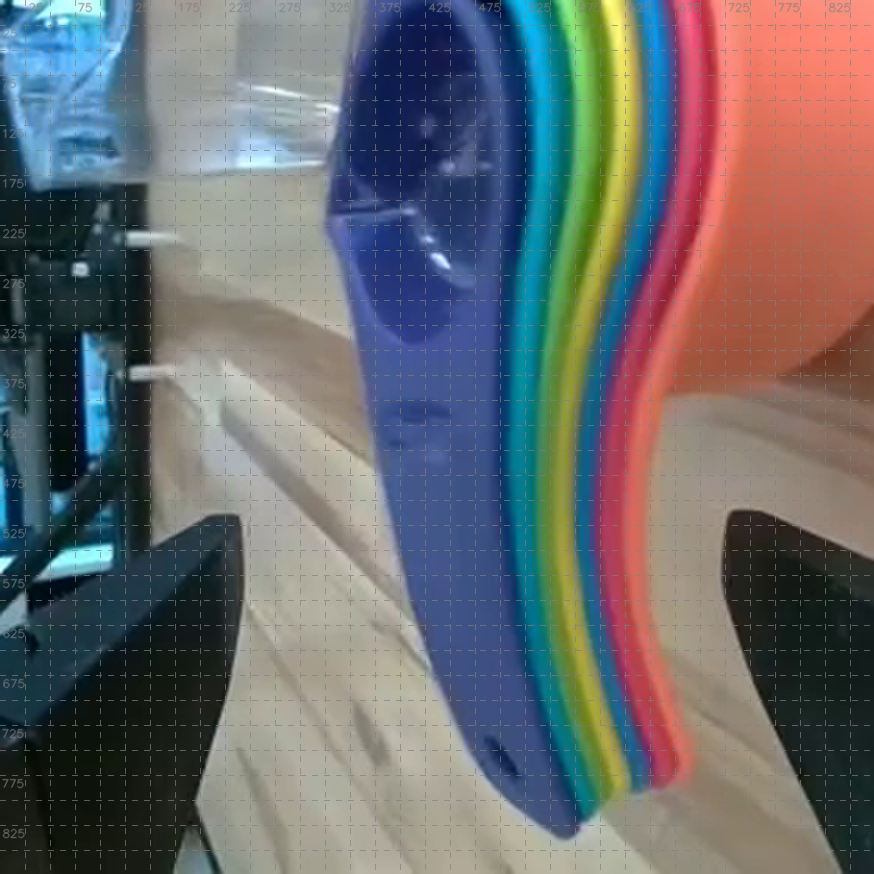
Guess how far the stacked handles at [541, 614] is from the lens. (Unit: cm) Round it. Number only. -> 12
